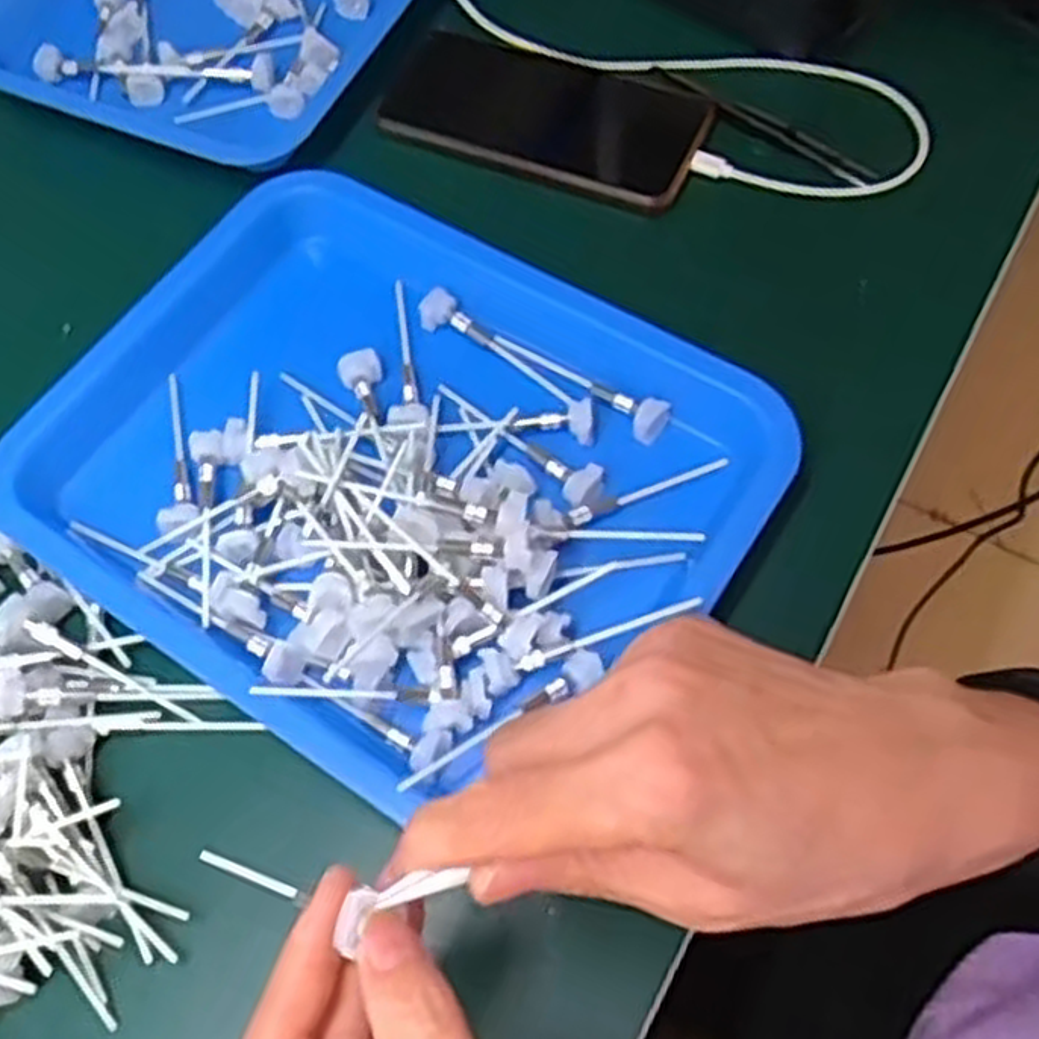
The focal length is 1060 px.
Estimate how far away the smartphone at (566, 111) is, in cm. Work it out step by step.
Edges: (398, 75), (695, 159)
Physical size parallel to the image plane ≈ 15.7 cm
Apparent size = √((695 − 398)² + (159 − 75)²) = 309 px
Distance = focal length × physical size / apparent size = 1060 × 15.7 / 309 = 53.9 cm
